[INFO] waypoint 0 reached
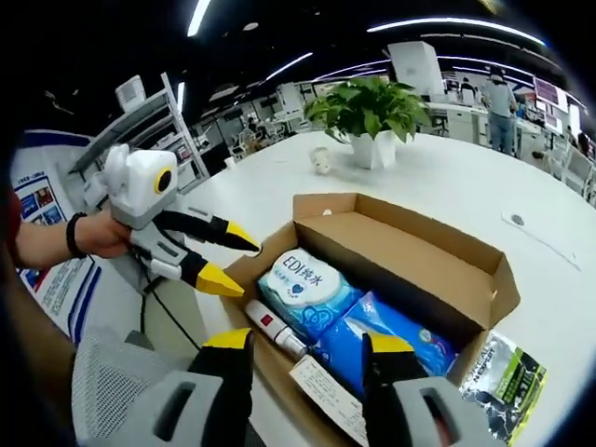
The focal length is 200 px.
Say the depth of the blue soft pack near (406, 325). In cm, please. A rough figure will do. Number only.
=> 16
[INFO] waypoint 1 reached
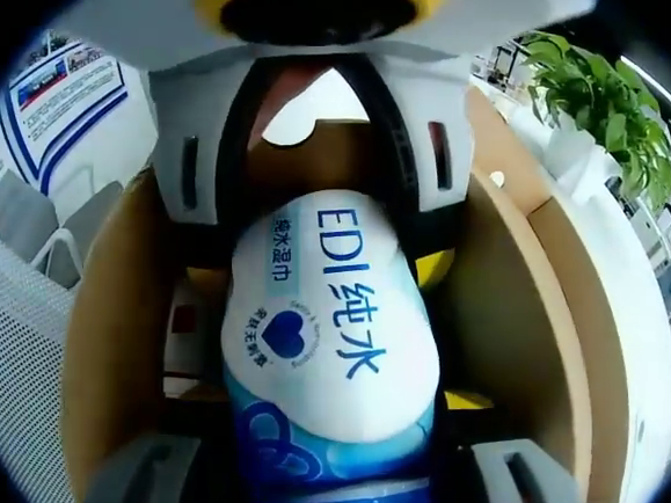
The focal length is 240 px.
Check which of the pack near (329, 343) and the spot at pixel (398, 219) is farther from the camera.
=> spot at pixel (398, 219)
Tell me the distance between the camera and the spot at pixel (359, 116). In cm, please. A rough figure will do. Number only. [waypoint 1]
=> 31
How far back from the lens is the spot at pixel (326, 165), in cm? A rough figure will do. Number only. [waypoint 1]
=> 11
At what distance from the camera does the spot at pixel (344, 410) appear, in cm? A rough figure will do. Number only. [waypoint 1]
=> 6
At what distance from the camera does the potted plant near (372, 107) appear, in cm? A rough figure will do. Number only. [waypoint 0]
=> 42
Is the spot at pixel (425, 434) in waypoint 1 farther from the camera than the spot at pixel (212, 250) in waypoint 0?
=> Nope
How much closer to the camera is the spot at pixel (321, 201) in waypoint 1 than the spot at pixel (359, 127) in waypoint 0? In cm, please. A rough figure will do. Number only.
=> 36
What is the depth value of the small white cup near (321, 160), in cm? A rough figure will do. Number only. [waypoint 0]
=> 63
